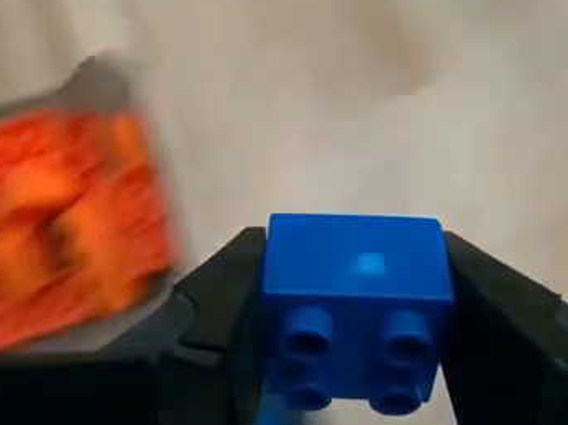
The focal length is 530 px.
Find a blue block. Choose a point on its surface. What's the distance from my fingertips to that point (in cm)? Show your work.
Where the fingertips would meet: at (360, 249), depth ≈ 10.9 cm
Blue block: at (358, 294), depth ≈ 7.8 cm
Ahead = object depth - fingertip depth = 7.8 - 10.9 = -3.1 cm
Right of the fingertips ≈ -0.3 cm
Down from the fingertips ≈ 0.1 cm
Straight-line distance = sqrt(ahead^2 + right^2 + down^2) = sqrt((-3.1)^2 + (-0.3)^2 + 0.1^2) = 3.1 cm
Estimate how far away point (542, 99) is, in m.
0.390
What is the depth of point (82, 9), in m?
0.386
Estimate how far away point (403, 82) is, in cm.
38.7
